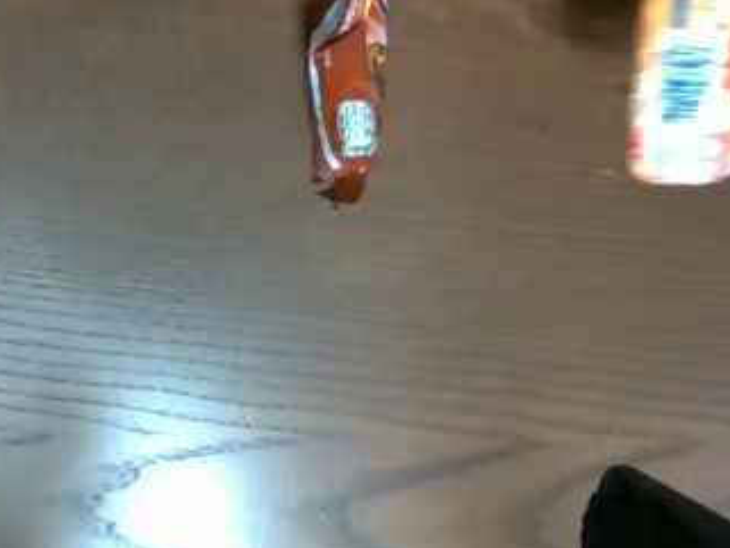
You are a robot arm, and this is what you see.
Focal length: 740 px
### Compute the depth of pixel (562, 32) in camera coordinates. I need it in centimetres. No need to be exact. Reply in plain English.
The z-distance from the camera to pixel (562, 32) is 32 cm.

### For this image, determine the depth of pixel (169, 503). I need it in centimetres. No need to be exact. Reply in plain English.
Along the camera's viewing axis, pixel (169, 503) is 32 cm out.

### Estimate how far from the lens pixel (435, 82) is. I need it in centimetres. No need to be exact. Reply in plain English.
In this image, the depth of pixel (435, 82) is roughly 30 cm.

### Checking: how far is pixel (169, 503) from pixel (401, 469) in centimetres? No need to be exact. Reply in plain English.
The distance of pixel (169, 503) from pixel (401, 469) is about 11 cm.

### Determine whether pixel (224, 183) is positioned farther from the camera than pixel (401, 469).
no

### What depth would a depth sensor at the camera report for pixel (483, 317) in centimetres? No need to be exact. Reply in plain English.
From the viewpoint of this photo, pixel (483, 317) is 34 cm away.

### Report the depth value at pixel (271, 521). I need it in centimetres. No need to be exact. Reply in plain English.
Pixel (271, 521) appears at a camera distance of 34 cm.

